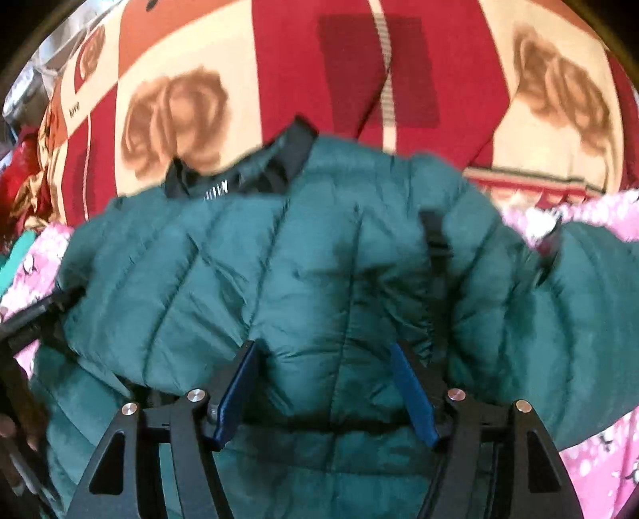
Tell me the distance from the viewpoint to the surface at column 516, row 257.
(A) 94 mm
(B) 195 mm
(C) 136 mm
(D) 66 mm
C
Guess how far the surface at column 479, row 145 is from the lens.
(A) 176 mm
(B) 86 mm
A
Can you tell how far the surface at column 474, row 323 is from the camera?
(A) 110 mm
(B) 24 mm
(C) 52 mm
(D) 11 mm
A
